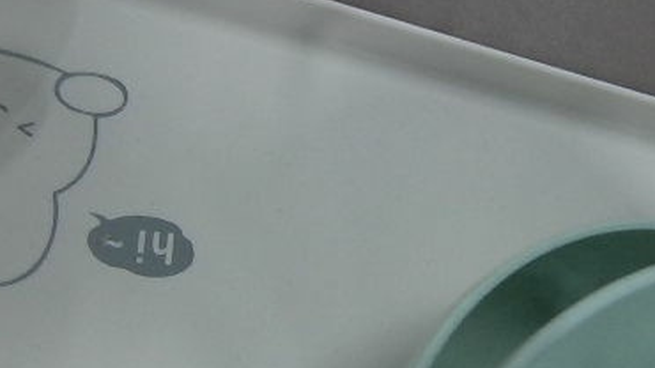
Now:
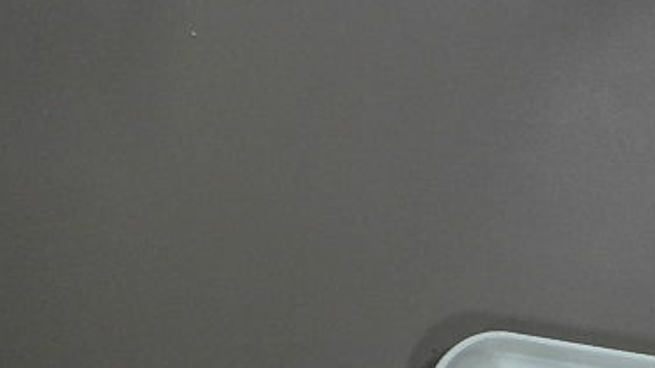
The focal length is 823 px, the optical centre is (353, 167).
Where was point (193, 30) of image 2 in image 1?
out of view
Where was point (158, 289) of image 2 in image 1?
out of view
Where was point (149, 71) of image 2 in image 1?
out of view
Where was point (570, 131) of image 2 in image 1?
out of view
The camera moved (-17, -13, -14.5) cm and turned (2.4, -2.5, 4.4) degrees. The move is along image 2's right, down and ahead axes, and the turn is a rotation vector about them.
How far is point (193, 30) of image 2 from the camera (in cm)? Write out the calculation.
Same point in image 1: out of view, so can't triangulate
Depth by eye ≈ 38.7 cm
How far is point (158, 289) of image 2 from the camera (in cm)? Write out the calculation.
Same point in image 1: out of view, so can't triangulate
Depth by eye ≈ 36.0 cm
